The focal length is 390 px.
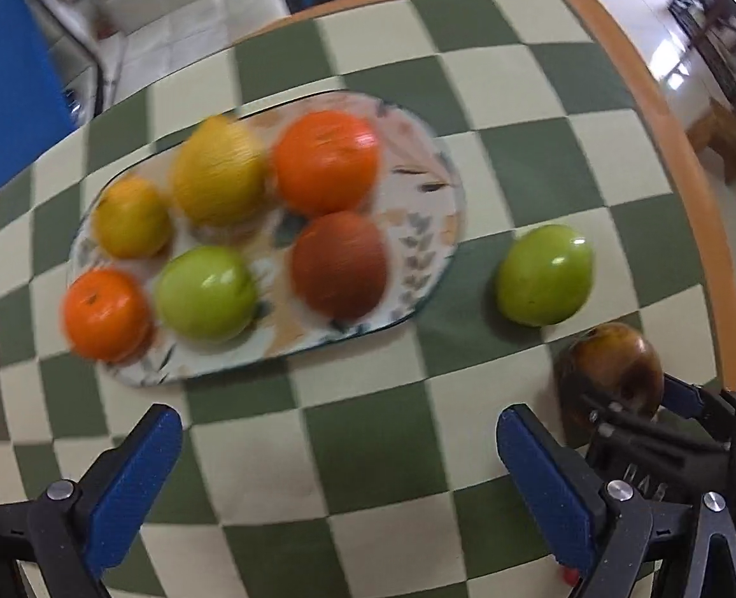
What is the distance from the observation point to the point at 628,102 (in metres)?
0.242

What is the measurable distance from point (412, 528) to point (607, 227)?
23.9 centimetres

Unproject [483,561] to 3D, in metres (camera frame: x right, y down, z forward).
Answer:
(0.082, 0.176, 0.213)

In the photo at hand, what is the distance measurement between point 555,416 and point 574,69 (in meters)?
0.268

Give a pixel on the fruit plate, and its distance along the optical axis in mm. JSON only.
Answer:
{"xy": [433, 180], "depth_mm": 223}

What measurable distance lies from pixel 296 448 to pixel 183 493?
0.097 m

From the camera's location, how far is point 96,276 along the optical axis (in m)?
0.197

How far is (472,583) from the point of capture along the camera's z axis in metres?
0.211

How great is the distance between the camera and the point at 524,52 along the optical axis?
0.828 feet

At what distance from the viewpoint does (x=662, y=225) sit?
229mm

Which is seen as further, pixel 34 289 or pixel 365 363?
pixel 34 289

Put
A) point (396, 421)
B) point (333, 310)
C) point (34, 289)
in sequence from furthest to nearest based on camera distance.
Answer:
point (34, 289) → point (396, 421) → point (333, 310)

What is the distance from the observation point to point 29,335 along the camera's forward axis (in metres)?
0.255

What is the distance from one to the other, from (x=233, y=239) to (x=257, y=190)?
0.047 metres

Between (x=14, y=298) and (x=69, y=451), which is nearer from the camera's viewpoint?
(x=69, y=451)

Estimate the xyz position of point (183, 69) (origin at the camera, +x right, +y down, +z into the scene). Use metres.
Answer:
(-0.159, -0.204, 0.273)

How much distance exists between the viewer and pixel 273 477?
22.9 centimetres

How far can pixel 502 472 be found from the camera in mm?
220
